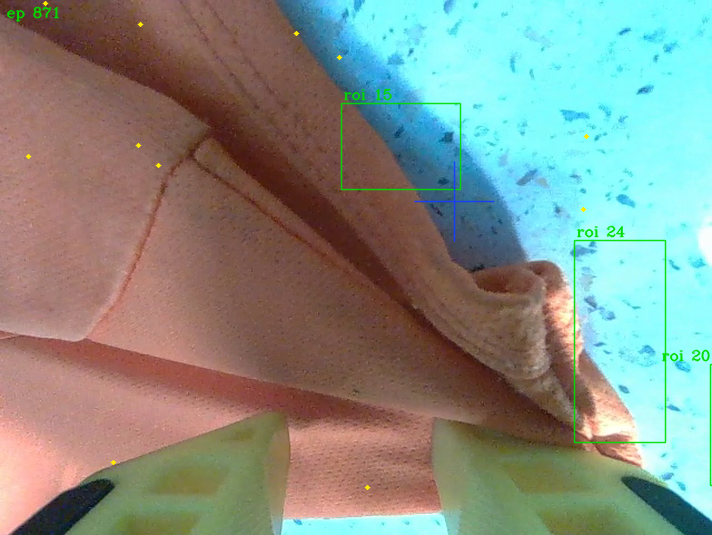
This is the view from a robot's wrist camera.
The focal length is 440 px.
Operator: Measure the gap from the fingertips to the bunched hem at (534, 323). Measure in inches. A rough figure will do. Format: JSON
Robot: {"answer_in": 2}
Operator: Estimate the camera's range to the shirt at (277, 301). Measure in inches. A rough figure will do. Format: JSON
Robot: {"answer_in": 3}
